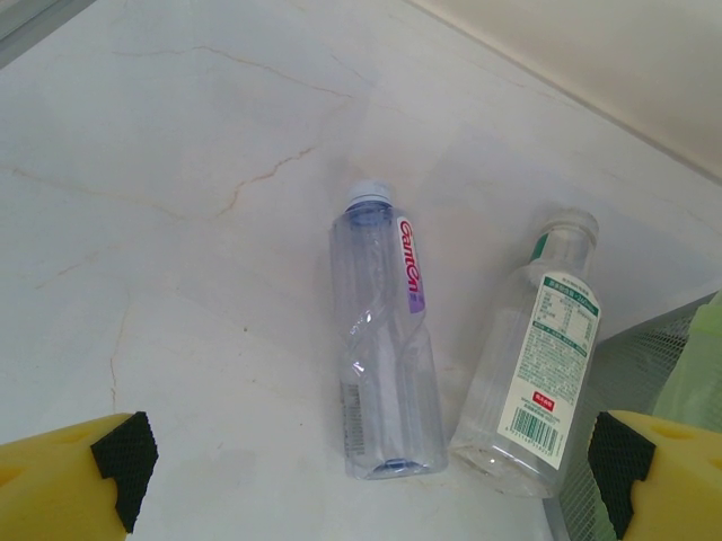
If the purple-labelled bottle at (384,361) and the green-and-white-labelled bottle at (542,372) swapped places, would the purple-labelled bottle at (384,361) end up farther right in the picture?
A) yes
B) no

A

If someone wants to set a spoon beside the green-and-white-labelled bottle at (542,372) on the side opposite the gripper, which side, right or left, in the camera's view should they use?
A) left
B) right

B

